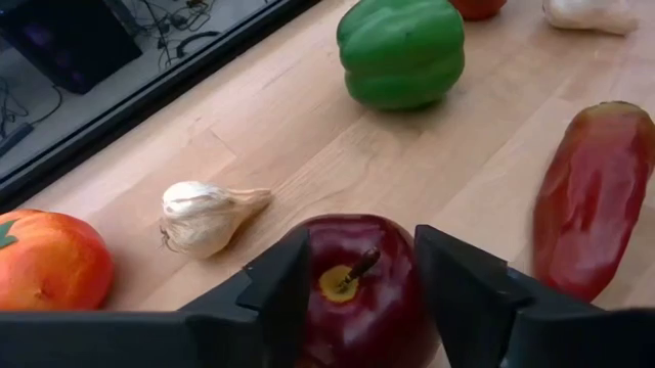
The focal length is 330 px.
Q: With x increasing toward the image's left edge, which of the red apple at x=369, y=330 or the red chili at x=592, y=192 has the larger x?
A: the red apple
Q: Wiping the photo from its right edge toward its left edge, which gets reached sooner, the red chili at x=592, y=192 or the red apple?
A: the red chili
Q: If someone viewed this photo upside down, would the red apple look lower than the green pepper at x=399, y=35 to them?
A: no
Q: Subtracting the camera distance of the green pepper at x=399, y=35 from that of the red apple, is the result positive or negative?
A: negative
